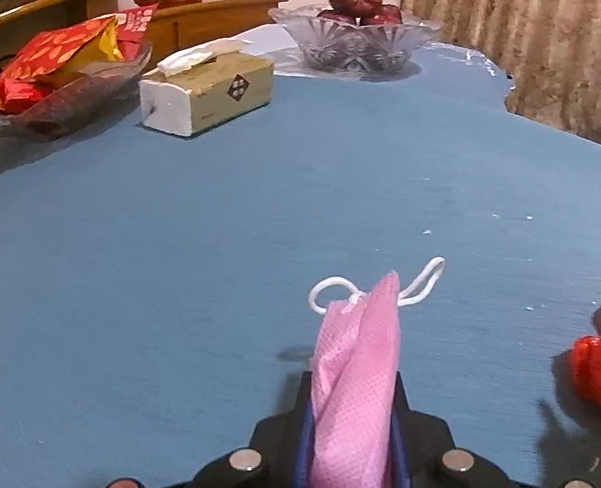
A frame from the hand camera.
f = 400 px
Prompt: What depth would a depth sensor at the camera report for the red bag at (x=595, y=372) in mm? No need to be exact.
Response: Approx. 131 millimeters

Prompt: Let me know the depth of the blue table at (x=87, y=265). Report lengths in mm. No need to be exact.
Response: Approx. 229 millimeters

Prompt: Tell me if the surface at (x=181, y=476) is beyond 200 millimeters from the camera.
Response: No

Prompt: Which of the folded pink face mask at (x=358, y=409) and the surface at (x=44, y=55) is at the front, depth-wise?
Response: The folded pink face mask at (x=358, y=409)

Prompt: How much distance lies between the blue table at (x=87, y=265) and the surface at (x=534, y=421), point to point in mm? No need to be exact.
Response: Approx. 261 millimeters

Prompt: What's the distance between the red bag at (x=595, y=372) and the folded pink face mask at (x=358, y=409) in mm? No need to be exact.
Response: Approx. 122 millimeters

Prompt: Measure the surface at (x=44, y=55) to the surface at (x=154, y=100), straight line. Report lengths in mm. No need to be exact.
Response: Approx. 196 millimeters

